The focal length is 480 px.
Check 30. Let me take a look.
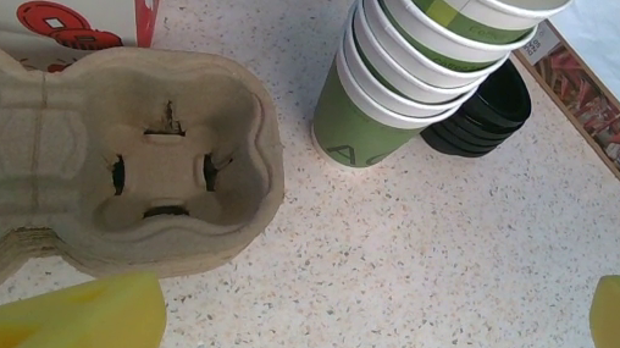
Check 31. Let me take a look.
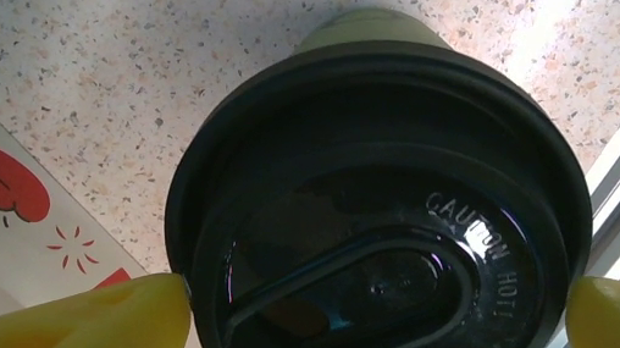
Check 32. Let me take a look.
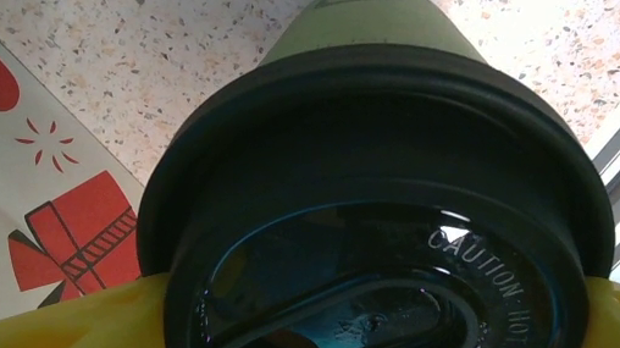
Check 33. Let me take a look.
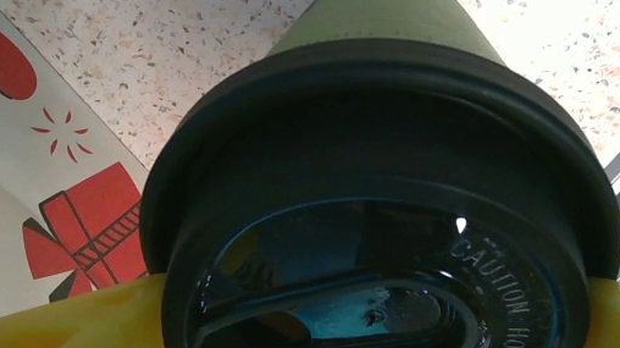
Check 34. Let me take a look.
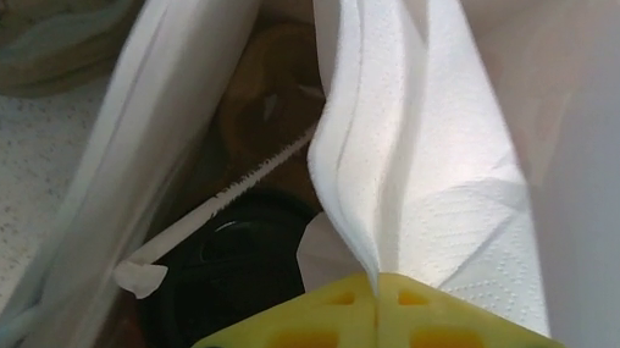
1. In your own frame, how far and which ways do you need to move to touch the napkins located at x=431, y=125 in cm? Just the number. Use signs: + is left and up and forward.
-1.1, 2.7, 2.2
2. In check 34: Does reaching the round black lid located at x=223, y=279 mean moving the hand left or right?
left
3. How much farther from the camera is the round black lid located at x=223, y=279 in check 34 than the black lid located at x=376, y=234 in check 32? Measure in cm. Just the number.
12.3
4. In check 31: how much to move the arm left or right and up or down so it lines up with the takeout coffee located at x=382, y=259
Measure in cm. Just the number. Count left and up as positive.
-0.1, 1.0
